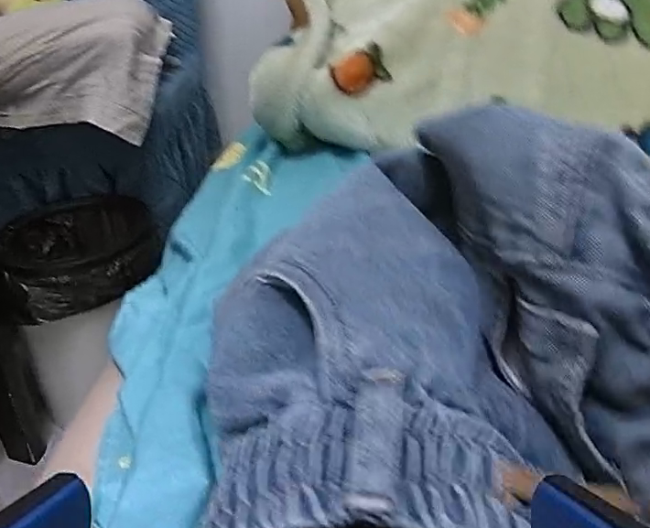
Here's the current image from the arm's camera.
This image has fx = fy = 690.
Operator: Estimate depth: the surface at (59, 135). I need it in mm. A rough figure will do.
Robot: 827 mm or so.
Operator: Estimate depth: the surface at (330, 29). I need it in mm. A rough figure will do.
Robot: 650 mm or so.
Operator: Estimate depth: the surface at (373, 11). I need it in mm. A rough figure will do.
Robot: 682 mm or so.
Operator: Estimate depth: the surface at (109, 118). I need it in mm. A rough figure will do.
Robot: 753 mm or so.
Operator: Estimate depth: the surface at (642, 109). I need it in mm. A rough figure will do.
Robot: 565 mm or so.
